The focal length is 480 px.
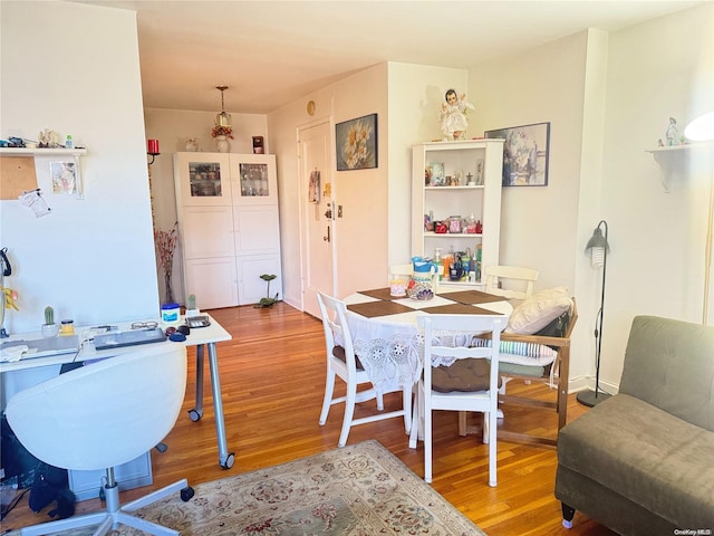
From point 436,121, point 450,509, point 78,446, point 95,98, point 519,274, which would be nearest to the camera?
point 78,446

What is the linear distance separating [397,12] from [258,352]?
3.01 metres

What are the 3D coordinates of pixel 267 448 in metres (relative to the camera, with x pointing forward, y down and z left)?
(2.71, 1.03, 0.51)

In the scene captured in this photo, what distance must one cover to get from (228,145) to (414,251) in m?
3.15

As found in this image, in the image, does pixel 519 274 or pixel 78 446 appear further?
pixel 519 274

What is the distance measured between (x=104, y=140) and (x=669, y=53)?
331 cm

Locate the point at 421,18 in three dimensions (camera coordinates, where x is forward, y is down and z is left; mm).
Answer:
(2873, -1506, -387)

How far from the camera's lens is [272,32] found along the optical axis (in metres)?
3.09

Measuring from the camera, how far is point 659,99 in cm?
292

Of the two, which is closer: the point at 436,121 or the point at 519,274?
the point at 519,274

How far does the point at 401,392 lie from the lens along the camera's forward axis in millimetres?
3463

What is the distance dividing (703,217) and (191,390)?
3569 mm

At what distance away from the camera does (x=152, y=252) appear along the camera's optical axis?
110 inches

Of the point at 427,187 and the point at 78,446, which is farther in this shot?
the point at 427,187

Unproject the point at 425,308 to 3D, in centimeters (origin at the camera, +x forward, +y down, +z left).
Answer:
(272, 23, -39)

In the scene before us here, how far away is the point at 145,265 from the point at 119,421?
4.07 ft

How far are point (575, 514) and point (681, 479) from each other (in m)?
0.63

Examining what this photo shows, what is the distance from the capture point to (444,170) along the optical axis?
4.03 meters

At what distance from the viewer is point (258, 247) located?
244 inches

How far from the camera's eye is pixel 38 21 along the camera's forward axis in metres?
2.42

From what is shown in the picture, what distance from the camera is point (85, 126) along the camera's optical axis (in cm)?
255

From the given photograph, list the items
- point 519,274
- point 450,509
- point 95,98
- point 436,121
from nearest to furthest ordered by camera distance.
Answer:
point 450,509, point 95,98, point 519,274, point 436,121

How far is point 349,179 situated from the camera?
14.8ft
